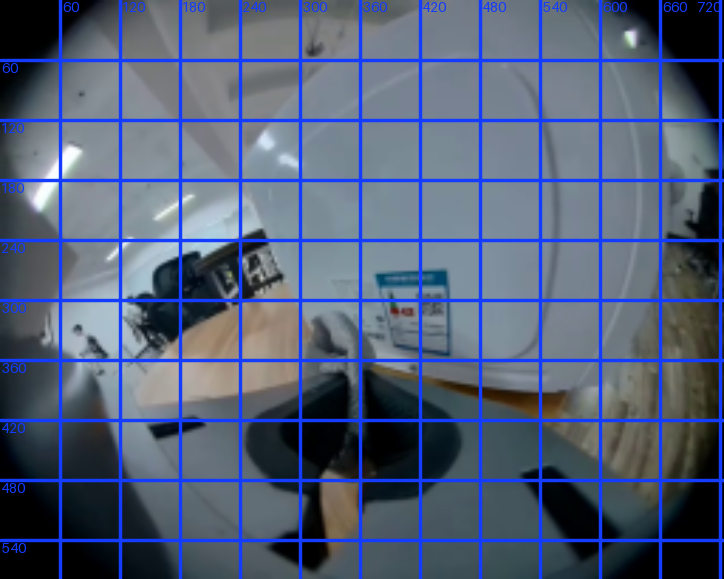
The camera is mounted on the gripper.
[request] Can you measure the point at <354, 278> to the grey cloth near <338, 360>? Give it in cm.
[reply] about 5.7 cm
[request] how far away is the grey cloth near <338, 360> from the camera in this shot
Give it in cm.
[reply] about 9.8 cm
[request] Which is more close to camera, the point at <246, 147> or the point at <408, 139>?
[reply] the point at <408, 139>
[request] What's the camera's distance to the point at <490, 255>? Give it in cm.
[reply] about 6.9 cm
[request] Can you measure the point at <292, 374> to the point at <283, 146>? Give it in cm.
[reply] about 25.4 cm
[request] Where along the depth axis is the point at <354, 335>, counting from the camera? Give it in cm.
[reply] about 9.9 cm
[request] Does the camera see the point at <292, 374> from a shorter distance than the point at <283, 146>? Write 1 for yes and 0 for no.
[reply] 0
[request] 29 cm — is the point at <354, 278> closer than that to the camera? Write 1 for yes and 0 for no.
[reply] 1
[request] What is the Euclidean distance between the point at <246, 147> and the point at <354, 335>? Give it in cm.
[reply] about 464.3 cm
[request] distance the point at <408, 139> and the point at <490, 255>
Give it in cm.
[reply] about 6.6 cm
